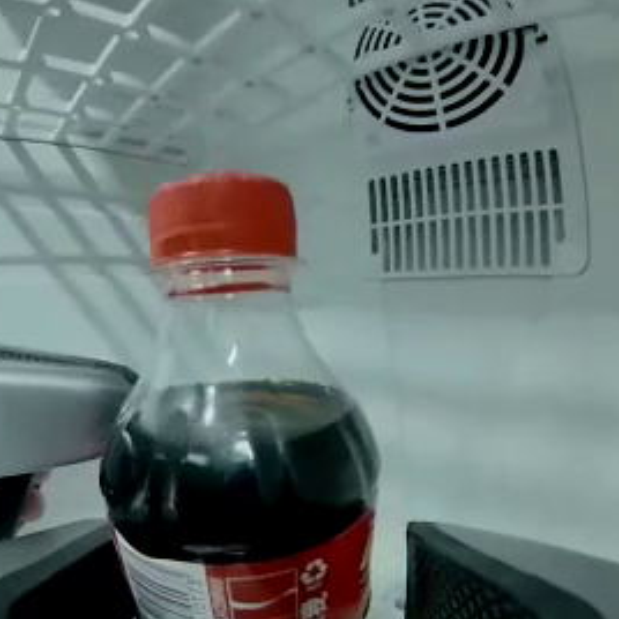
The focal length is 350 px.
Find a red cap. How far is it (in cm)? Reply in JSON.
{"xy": [211, 215], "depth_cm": 5.5}
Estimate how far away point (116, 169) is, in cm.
20.6
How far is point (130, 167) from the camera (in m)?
0.21
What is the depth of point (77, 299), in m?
0.20
